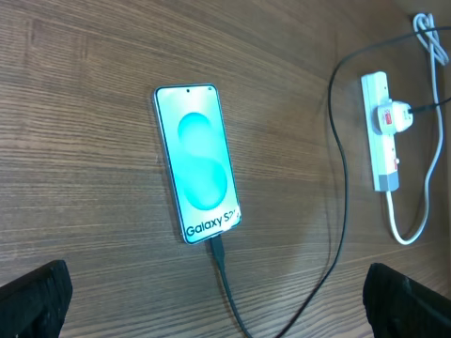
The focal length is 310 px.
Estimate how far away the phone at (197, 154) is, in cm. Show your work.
True size ≈ 14.6 cm
Edge pixels: (183, 85), (215, 235)
Size in pixels = √((215 − 183)² + (235 − 85)²) = 153 px
Depth = focal length × true size ÷ size in pixels = 310 × 14.6 ÷ 153 = 29.6 cm
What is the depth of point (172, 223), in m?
0.277
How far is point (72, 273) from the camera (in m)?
0.223
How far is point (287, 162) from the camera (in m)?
0.383
